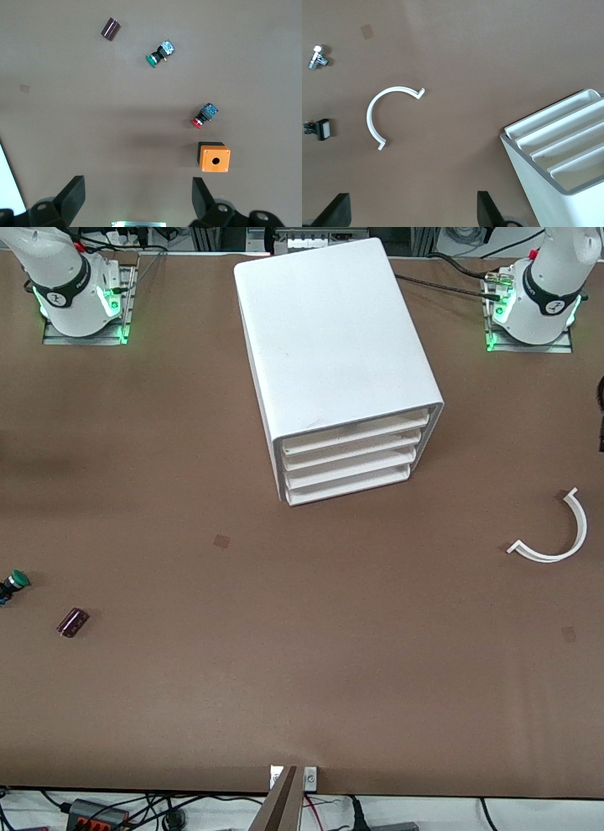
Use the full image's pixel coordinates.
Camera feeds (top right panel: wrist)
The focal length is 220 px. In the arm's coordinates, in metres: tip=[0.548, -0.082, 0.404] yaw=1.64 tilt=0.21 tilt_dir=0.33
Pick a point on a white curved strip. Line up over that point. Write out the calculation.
White curved strip: pixel (369, 115)
Going straight down, the gripper lands at: (415, 96)
Error right in the picture ≈ -0.120 m
Error up in the picture ≈ -0.047 m
Picture right, in the arm's axes = (cos(yaw), sin(yaw)) = (cos(1.64), sin(1.64)) = (-0.069, 0.998)
Picture up, in the arm's axes = (-sin(yaw), cos(yaw)) = (-0.998, -0.069)
Move = error right × picture right + error up × picture up = -0.120 × (-0.069, 0.998) + (-0.047) × (-0.998, -0.069) = (0.055, -0.117) m
Target = tip + move = (0.548, -0.082) + (0.055, -0.117) = (0.603, -0.199) m
Length of the move = √(0.055² + (-0.117)²) = 0.129 m
Lined up before the move (within 0.02 m)? 0.129 ≥ 0.02, so no
